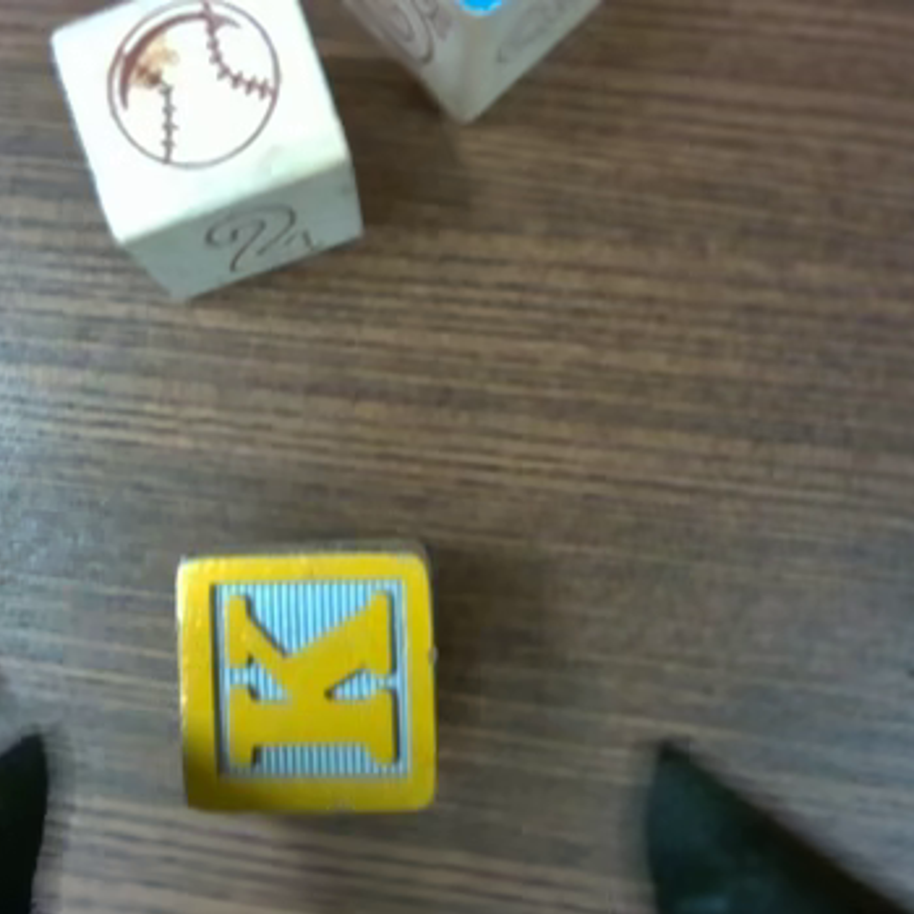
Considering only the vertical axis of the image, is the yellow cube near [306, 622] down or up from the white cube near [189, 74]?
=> Down.
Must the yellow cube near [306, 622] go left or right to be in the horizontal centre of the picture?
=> Right.
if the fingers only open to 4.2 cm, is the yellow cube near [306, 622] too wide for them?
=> Nope.
